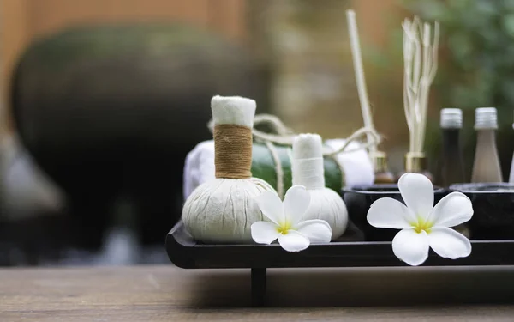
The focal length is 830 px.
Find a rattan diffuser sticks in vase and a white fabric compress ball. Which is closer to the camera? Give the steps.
Rattan diffuser sticks in vase: at (365, 102), depth ≈ 123.9 cm
White fabric compress ball: at (316, 184), depth ≈ 101.8 cm
Comparison: 101.8 < 123.9
Closer to the camera: white fabric compress ball
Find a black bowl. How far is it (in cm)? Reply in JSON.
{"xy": [365, 201], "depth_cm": 98.1}
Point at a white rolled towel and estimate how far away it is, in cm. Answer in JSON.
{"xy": [346, 160], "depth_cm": 118.9}
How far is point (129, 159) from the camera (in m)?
2.133
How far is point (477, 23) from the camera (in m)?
2.146
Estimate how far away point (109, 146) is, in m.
2.120
